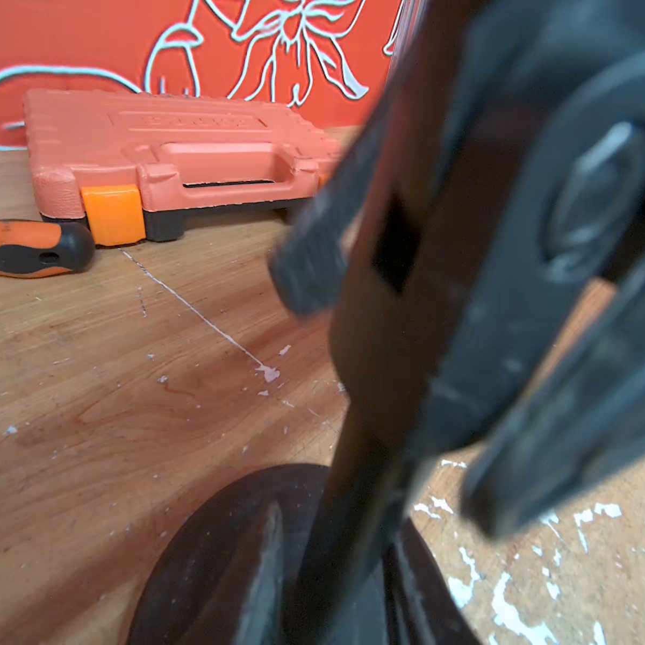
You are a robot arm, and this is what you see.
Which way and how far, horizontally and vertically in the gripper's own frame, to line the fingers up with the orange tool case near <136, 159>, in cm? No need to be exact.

14 to the left and 6 up

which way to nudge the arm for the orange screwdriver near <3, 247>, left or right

left

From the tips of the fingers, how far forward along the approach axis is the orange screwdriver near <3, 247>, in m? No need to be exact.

0.15

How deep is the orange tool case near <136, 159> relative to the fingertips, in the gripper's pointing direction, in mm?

217

